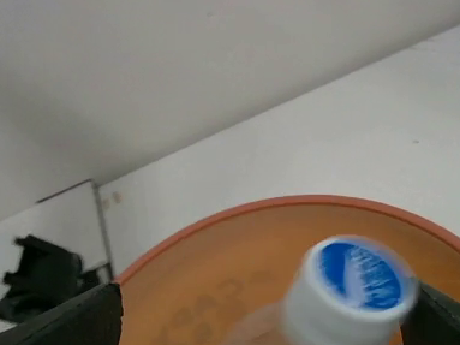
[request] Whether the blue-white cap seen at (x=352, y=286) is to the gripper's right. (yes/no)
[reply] yes
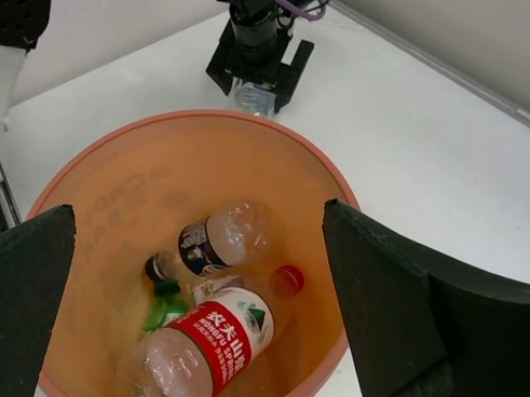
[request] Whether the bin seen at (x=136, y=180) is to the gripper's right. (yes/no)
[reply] no
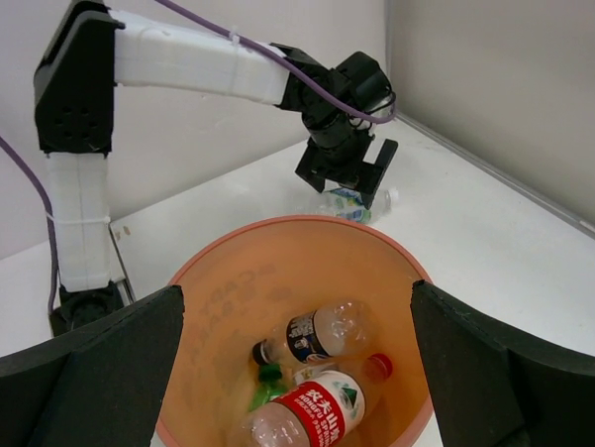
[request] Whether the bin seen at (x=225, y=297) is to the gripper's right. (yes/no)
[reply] no
